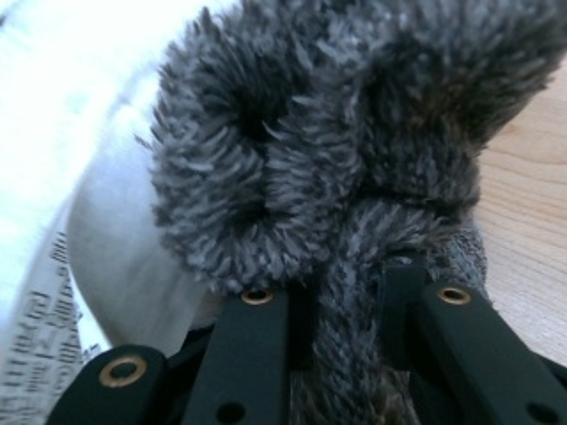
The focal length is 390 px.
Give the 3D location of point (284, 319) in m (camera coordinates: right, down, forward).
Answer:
(0.000, 0.019, 0.067)

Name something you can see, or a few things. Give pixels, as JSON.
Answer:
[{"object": "white printed tag", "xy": [36, 326]}]

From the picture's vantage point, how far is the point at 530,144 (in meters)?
0.162

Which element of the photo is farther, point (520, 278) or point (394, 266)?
point (520, 278)

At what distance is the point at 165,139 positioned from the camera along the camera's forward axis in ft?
0.252

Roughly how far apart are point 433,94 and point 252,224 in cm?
4.2

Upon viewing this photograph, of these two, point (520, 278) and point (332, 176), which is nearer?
point (332, 176)

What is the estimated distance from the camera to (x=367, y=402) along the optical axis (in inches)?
3.00

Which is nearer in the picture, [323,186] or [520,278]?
[323,186]

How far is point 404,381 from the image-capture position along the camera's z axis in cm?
8.0

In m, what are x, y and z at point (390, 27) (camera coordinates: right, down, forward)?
(0.018, -0.031, 0.063)

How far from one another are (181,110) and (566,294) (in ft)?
0.474

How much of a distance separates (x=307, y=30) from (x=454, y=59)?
0.026 metres

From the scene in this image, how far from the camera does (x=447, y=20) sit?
6.1 centimetres

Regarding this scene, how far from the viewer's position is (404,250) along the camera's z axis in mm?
80

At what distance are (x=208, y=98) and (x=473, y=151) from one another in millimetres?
56

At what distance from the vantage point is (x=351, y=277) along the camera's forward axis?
0.255ft

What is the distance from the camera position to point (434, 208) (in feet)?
0.262
